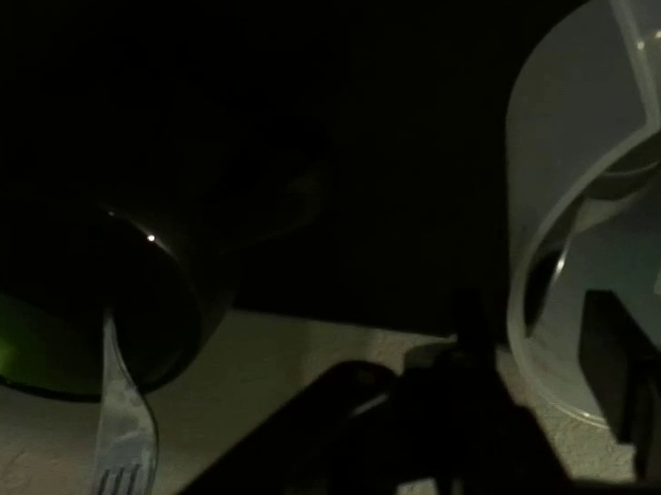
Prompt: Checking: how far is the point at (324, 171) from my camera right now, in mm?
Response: 216 mm.

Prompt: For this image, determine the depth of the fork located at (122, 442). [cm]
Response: 22.1 cm.

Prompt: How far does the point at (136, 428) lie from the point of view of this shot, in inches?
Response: 8.7 in.

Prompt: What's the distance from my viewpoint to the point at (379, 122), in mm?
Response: 278 mm.

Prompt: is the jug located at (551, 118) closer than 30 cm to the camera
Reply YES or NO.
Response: YES.

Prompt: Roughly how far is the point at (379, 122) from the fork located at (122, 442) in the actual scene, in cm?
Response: 15.5 cm.

